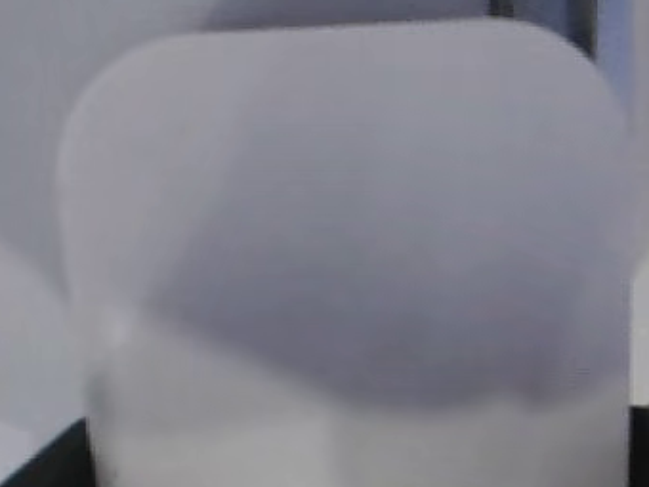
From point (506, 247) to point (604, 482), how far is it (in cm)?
3.0

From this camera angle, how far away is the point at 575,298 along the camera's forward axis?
0.10 meters

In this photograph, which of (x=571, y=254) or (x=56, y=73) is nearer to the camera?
(x=571, y=254)

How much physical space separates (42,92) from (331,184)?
0.06 meters

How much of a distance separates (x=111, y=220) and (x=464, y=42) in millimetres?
41

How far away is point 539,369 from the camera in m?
0.10

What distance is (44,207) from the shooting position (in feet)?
0.46

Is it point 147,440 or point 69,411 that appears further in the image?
point 69,411

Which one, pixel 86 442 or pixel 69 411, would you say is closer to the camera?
pixel 86 442

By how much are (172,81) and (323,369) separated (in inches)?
1.35

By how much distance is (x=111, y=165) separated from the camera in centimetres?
9.9

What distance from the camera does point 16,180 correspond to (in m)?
0.14

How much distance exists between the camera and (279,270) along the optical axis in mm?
100

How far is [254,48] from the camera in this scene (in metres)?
0.10

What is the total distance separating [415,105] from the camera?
9.6 cm

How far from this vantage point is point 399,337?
0.332 feet

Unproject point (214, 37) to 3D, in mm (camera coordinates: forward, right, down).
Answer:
(96, -11, -21)

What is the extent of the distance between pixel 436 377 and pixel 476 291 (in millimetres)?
11

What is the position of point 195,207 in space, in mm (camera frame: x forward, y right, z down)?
(99, -13, -4)

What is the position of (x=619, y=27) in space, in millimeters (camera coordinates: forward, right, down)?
(134, 42, -31)

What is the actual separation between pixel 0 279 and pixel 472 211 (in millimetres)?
78
